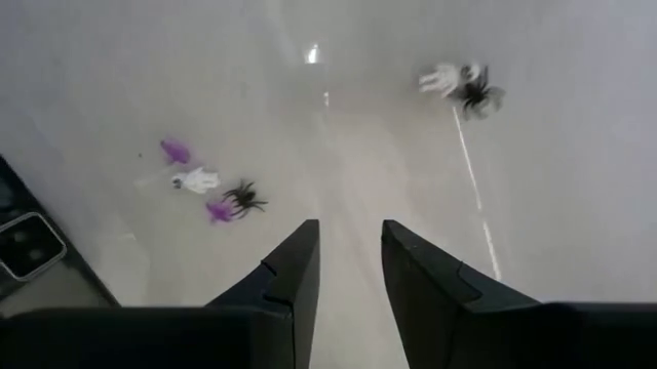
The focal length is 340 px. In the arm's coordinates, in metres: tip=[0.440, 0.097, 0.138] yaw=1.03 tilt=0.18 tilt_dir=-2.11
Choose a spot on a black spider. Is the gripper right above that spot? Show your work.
Black spider: at (242, 195)
Where the gripper would land: (375, 143)
Offset right in the image ≈ -0.099 m
Offset up in the image ≈ -0.043 m
Image right, in the arm's axes = (cos(yaw), sin(yaw)) = (cos(1.03), sin(1.03)) = (0.515, 0.857)
Image up, in the arm's axes = (-sin(yaw), cos(yaw)) = (-0.857, 0.515)
Move = offset right × image right + offset up × image up = -0.099 × (0.515, 0.857) + (-0.043) × (-0.857, 0.515) = (-0.014, -0.107) m
Goal = tip + move = (0.440, 0.097) + (-0.014, -0.107) = (0.426, -0.010) m
Length of the move = √((-0.014)² + (-0.107)²) = 0.108 m
Lined up (within 0.02 m)? 0.108 ≥ 0.02, so no
